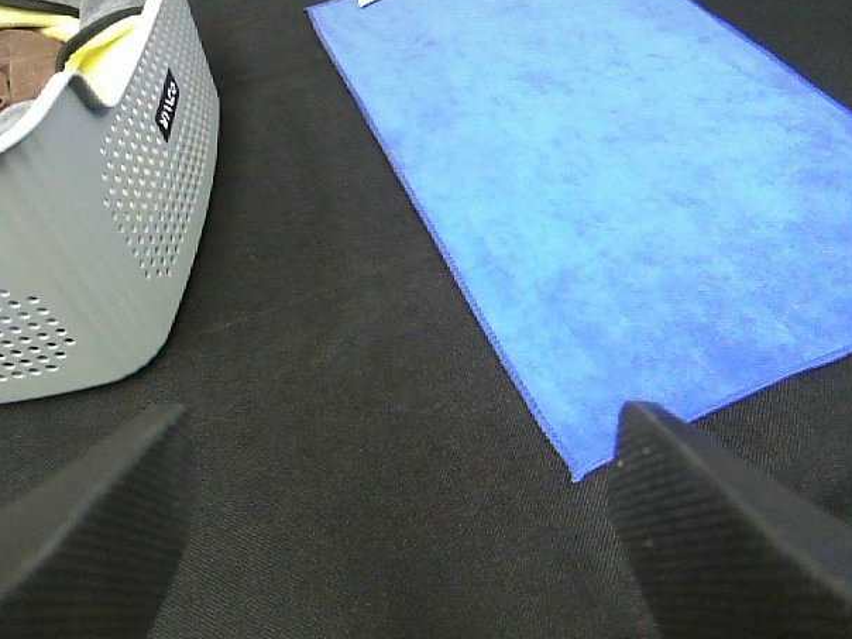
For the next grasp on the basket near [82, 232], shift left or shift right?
left
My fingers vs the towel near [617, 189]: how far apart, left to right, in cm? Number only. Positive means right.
16
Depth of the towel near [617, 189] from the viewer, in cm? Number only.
51
